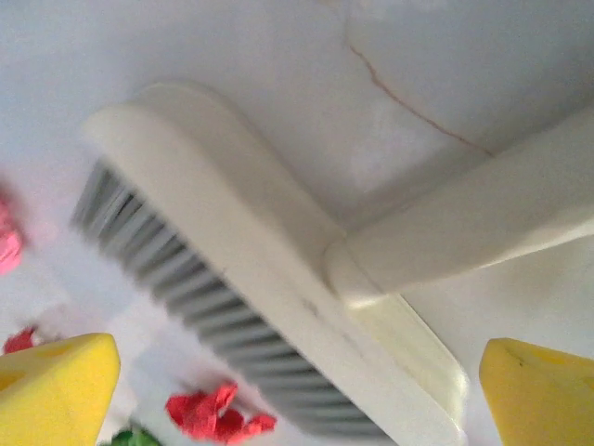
Q: How long would a straight line from pixel [446, 310] to pixel [436, 40] be, in metres?
A: Straight line: 0.079 m.
Q: Tell me the distance between pixel [60, 366] and pixel [395, 283]. I need it in metres.
A: About 0.077 m, straight-line.
Q: Between pixel [298, 94] and pixel [446, 310], which is further from where the shot was taken?
A: The more distant is pixel [446, 310].
Q: how far pixel [360, 41] from pixel [362, 50]
I need it in metres.
A: roughly 0.002 m
Q: Between pixel [395, 283] and pixel [60, 366], what's closest to the camera?
A: Going with pixel [60, 366].
